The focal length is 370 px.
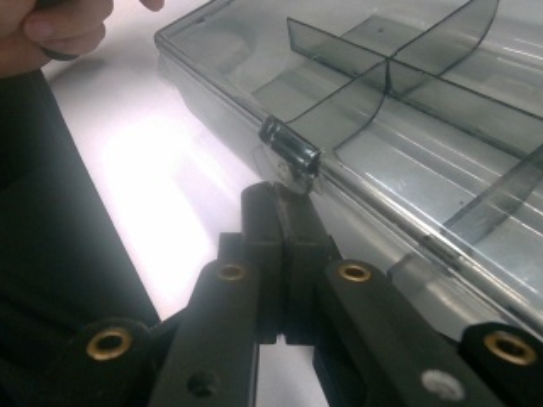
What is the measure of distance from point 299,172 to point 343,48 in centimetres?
9.3

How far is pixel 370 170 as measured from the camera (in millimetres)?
137

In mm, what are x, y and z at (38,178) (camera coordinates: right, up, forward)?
(-197, 21, 296)

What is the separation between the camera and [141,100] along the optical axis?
209 mm

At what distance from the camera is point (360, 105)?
6.16 inches

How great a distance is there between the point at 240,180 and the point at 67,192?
186 millimetres

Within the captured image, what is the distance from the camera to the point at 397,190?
12.9 cm

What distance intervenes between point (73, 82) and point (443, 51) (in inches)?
9.07

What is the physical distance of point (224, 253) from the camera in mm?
82

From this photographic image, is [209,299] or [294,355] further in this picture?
[294,355]

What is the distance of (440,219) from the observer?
0.119 metres

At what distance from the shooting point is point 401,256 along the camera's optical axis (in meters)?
0.115

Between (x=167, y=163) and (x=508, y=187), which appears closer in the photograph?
(x=508, y=187)

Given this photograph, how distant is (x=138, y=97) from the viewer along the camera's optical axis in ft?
0.697

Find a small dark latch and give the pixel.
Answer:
[291,150]

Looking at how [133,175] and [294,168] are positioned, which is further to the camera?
[133,175]

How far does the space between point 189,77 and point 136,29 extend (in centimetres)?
18.1

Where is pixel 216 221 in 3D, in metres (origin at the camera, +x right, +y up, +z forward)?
(-0.021, -0.007, 0.141)
